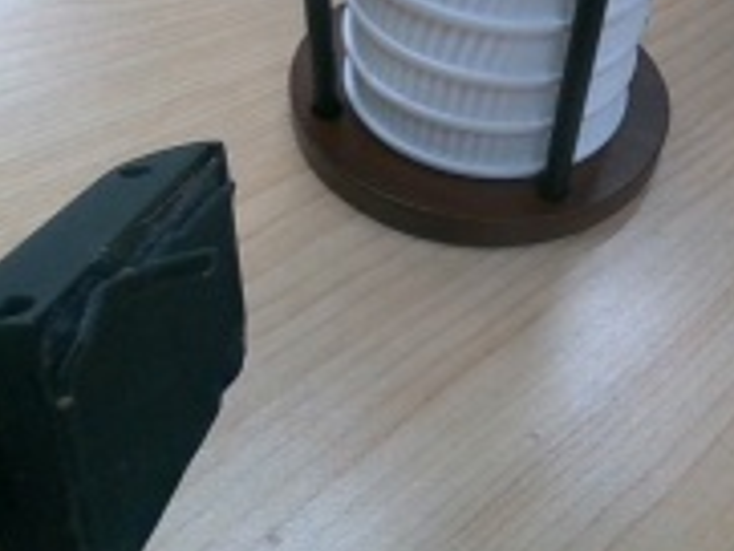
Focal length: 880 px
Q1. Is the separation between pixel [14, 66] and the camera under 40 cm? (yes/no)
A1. Yes.

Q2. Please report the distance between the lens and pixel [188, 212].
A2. Roughly 9 cm.

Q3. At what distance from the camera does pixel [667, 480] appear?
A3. Roughly 18 cm.

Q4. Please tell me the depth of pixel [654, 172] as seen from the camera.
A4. Roughly 24 cm.

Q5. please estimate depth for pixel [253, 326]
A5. Roughly 21 cm.

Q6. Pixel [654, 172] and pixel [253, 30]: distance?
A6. Roughly 13 cm.

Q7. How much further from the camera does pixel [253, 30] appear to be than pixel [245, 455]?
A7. Roughly 9 cm.

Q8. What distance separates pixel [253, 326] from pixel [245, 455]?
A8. Roughly 3 cm.

